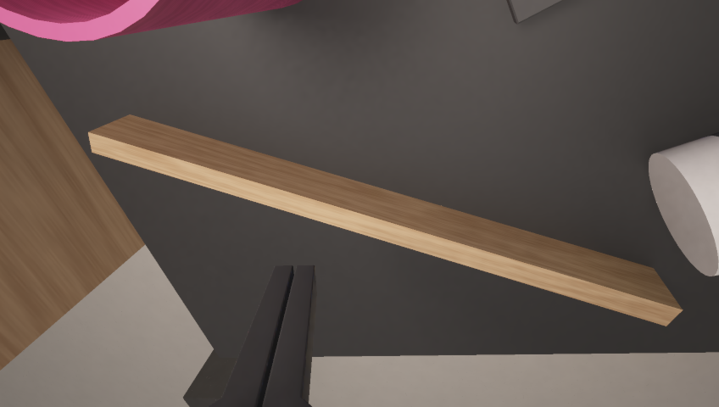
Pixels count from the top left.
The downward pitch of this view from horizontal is 57°.
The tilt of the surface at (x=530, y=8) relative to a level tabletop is 0°.
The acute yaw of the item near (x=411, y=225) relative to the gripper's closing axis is 13°.
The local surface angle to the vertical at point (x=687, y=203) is 0°.
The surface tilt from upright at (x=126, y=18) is 90°.
